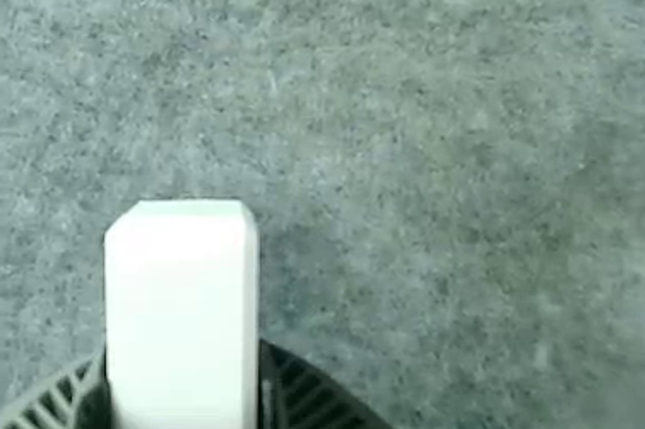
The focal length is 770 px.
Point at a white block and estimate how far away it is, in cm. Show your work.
Position in the image: (180, 257)
Endpoints: (110, 387), (255, 387)
Span in pixels = 255 - 110 = 145 px
Real span ≈ 2.2 cm
Distance = focal length · real span / span in pixels = 770 · 2.2 / 145 = 11.7 cm
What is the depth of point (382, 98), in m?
0.190
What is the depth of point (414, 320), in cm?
17.1
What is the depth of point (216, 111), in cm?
18.8
